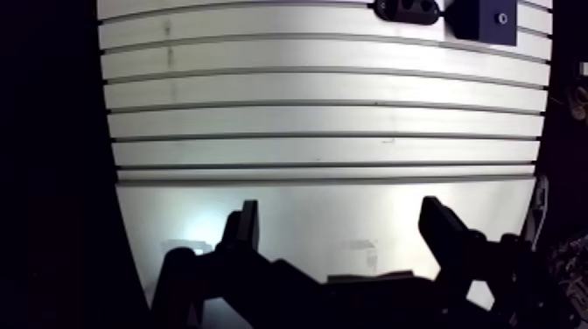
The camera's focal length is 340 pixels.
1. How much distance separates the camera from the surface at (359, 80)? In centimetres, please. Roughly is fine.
About 48 cm.
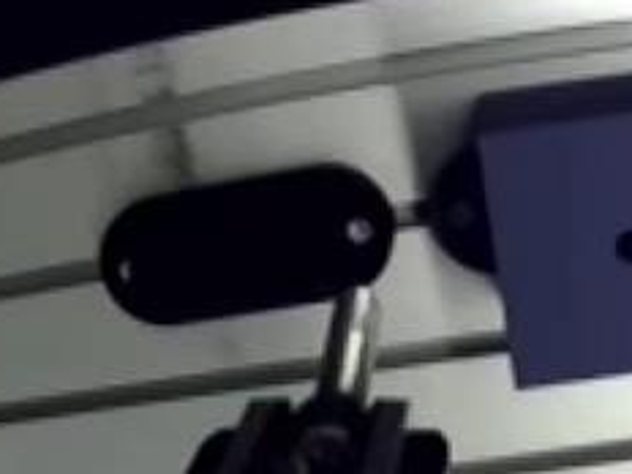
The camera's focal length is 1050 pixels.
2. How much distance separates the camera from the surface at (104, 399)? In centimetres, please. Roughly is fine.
About 40 cm.
